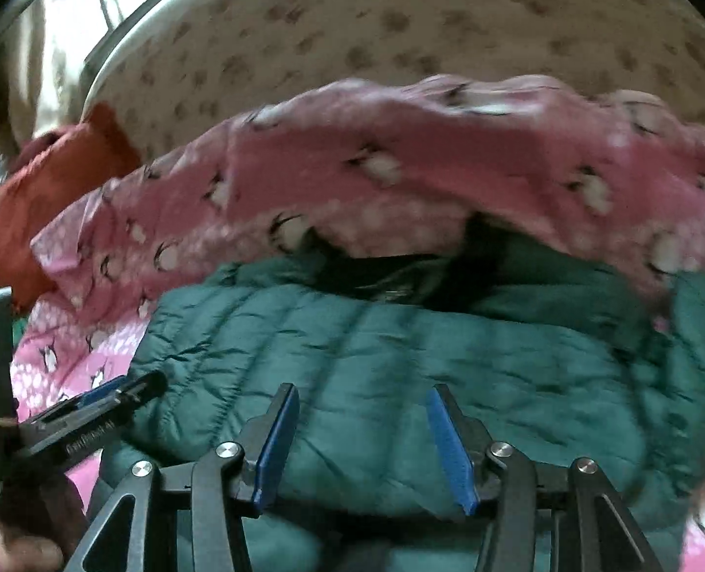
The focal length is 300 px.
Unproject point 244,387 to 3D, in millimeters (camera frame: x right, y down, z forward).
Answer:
(-67, 62, 171)

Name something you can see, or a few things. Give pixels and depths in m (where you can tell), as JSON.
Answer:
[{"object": "label", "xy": [393, 295], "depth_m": 0.237}, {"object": "pink penguin-print sheet", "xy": [405, 163], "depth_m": 0.234}, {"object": "dark green quilted puffer jacket", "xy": [405, 349], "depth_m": 0.176}, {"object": "orange-red cloth", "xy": [62, 188]}]

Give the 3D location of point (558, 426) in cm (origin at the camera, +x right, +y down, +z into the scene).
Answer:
(11.0, 7.2, 12.0)

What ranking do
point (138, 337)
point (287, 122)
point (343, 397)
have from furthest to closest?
1. point (138, 337)
2. point (287, 122)
3. point (343, 397)

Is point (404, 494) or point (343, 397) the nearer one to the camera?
point (404, 494)

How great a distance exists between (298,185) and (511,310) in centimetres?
21.6

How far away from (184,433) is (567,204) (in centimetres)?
32.7

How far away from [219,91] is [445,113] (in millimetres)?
275

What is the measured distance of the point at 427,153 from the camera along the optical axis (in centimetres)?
22.2

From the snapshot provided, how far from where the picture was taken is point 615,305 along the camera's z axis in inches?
6.60

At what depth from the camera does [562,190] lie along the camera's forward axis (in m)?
0.194

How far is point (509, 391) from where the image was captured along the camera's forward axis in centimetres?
14.4

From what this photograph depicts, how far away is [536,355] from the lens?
0.154m

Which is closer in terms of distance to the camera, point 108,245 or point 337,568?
point 337,568

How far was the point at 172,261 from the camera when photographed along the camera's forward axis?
0.338 meters

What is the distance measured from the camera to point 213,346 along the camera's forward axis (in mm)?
202

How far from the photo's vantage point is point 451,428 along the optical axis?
8.3 centimetres

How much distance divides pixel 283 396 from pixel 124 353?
0.342m
